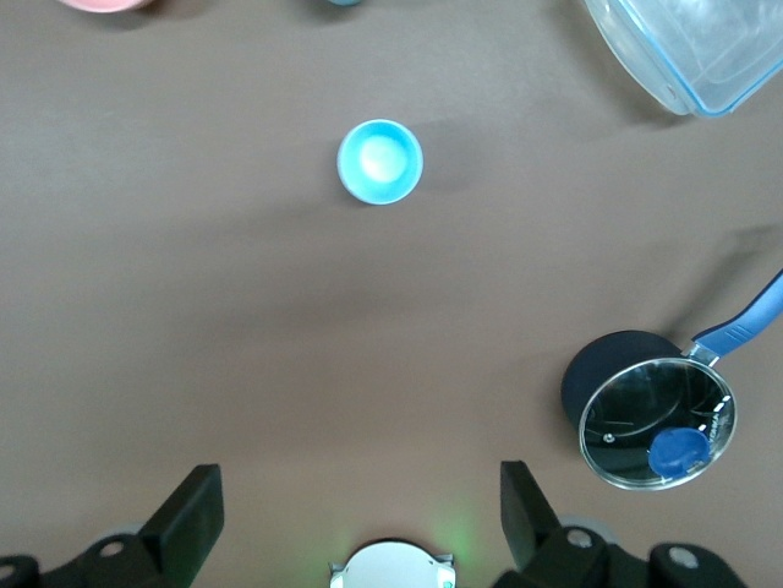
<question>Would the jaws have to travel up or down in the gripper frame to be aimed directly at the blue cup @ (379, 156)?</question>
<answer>You'd move up.</answer>
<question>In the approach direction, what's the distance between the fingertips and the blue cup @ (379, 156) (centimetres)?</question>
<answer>Looks like 35.1 centimetres.</answer>
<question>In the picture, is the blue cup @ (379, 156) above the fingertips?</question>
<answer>Yes.</answer>
